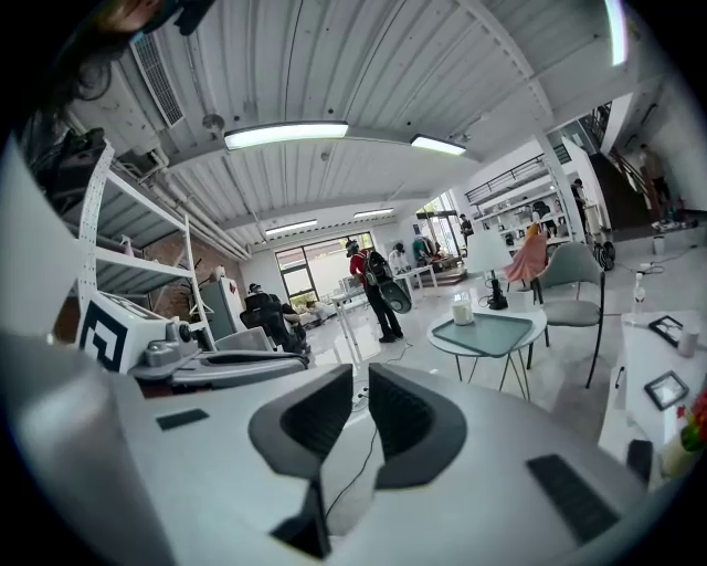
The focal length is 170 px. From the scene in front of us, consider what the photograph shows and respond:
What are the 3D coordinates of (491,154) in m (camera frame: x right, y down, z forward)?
(2.863, -2.750, 2.463)

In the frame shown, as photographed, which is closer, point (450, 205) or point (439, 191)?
point (439, 191)

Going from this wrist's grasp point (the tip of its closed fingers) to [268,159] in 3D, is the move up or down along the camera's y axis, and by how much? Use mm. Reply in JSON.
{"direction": "up", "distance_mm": 1713}

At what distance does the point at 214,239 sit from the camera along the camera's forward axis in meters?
2.532

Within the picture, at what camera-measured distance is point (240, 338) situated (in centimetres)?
129.0

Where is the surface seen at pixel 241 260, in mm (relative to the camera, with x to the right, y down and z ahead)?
(-3252, -619, 4115)

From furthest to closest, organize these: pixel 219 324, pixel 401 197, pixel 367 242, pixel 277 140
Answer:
pixel 367 242 → pixel 401 197 → pixel 219 324 → pixel 277 140

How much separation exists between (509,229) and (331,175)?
11.590ft

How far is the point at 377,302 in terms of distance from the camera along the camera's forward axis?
7.225 feet

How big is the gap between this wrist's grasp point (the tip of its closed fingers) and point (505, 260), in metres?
0.773

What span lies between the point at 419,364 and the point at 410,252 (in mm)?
4001

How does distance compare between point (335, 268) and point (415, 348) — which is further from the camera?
point (335, 268)

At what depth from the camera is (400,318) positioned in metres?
2.983

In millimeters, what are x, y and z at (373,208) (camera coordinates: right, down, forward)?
(453, -2030, 4340)

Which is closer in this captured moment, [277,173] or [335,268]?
[277,173]

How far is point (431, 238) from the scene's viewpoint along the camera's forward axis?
16.413 feet

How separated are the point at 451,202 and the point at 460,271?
2.645 metres

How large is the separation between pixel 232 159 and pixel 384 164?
2475 mm

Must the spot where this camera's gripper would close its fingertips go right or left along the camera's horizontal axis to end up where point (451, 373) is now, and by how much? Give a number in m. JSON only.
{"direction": "right", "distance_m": 0.809}

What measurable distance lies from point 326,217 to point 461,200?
189.04 inches

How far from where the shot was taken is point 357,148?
212.7cm

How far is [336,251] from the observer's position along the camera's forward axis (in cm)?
468.4

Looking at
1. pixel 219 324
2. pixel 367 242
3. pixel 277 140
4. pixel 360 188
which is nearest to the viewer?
pixel 277 140

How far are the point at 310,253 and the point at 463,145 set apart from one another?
4372 mm

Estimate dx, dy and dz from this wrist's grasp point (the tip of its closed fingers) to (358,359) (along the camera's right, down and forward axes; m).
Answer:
(0.021, 0.917, 1.873)

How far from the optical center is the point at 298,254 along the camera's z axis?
4448mm

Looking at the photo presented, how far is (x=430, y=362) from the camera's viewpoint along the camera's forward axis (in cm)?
148.4
